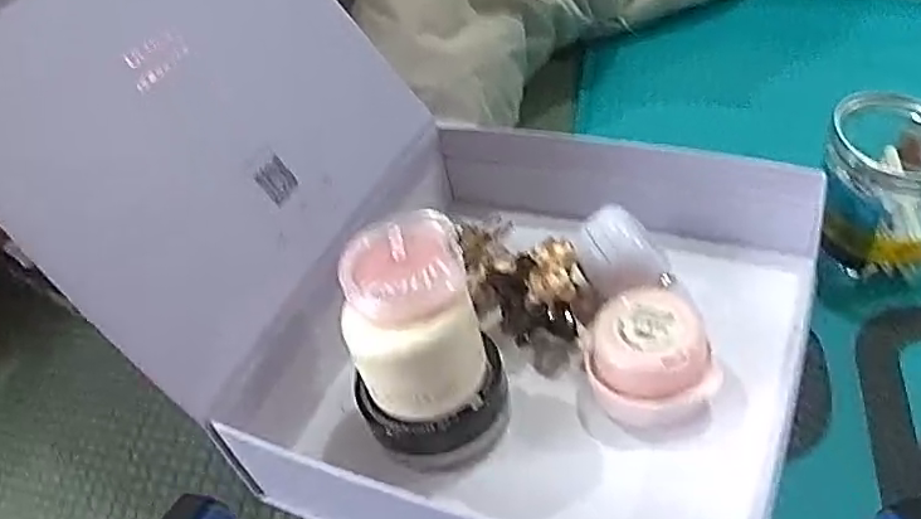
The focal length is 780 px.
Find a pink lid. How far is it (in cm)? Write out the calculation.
Location: (401, 268)
Edge pixels: (342, 289), (459, 250)
Apparent span = √((459 - 342)² + (289 - 250)²) = 123 px
True span ≈ 4.7 cm
Distance from the camera = focal length × true span / apparent span = 780 × 4.7 / 123 = 29.8 cm
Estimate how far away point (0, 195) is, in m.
0.241
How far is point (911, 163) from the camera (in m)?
0.388
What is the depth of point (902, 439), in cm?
32.4
